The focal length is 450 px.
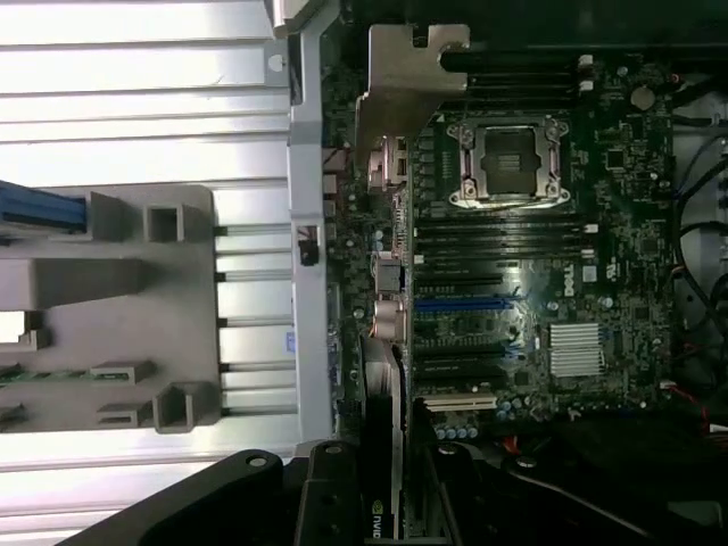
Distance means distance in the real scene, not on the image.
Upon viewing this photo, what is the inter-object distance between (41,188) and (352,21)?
0.975 ft

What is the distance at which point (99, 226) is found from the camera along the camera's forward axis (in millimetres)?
350

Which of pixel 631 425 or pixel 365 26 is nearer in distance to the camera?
pixel 365 26

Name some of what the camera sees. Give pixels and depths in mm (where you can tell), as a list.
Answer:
- thin black gpu card (387, 342)
- green motherboard (614, 228): 374 mm
- open grey case (308, 228): 221 mm

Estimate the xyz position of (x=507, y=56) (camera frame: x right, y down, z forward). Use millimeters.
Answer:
(119, -182, 364)

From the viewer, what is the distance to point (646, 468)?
0.281 metres

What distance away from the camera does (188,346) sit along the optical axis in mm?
386

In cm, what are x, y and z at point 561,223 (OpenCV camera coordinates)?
(16.5, -4.6, 37.2)

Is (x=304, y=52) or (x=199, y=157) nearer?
(x=304, y=52)

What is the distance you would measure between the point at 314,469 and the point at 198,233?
314 mm

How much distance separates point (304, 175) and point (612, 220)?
28.4 centimetres

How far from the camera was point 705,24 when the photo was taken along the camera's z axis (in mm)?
331

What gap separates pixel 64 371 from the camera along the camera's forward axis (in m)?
0.377

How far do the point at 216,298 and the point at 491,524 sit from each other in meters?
0.349

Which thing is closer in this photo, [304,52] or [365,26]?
[304,52]

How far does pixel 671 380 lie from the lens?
381 mm

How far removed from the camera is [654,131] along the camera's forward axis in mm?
372

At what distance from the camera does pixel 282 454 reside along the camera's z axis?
39.5 centimetres
